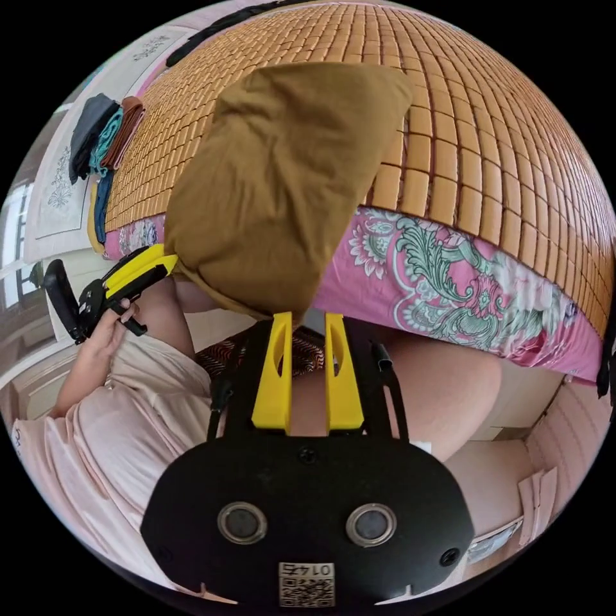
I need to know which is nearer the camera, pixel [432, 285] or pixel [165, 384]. pixel [432, 285]
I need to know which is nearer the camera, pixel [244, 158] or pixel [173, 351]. pixel [244, 158]
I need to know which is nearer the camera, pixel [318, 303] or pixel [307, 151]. pixel [307, 151]
